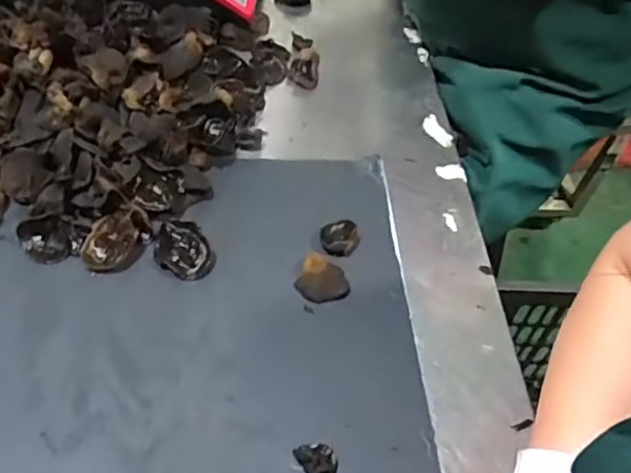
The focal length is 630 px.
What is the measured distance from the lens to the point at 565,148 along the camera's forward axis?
69.8 cm

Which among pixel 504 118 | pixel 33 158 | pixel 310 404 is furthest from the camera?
pixel 504 118

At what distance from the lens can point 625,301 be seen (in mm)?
355

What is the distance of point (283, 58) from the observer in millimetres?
712

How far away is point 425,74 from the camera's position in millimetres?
727

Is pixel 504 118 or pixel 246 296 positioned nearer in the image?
pixel 246 296

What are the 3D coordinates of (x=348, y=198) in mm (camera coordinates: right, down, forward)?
(30, -35, 579)

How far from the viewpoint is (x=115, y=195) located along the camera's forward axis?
1.691 feet

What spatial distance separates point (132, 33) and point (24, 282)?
320 mm

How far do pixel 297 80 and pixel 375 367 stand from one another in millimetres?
357

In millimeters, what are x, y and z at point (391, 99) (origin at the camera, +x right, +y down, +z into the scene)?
(85, -154, 707)

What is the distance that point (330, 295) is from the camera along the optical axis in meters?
0.494

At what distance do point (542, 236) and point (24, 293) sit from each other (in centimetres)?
152.2

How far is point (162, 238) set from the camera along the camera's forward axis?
0.513m

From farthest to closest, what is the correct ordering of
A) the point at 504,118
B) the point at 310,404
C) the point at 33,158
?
the point at 504,118, the point at 33,158, the point at 310,404

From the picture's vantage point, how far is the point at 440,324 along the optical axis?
488 millimetres

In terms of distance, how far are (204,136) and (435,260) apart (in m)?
0.231

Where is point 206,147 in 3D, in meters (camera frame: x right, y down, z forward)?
(-0.097, -0.080, 0.568)

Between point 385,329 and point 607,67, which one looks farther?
point 607,67

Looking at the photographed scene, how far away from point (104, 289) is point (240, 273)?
0.104m

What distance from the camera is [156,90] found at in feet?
2.053

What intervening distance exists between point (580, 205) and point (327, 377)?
1517 millimetres

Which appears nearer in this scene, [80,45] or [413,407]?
[413,407]
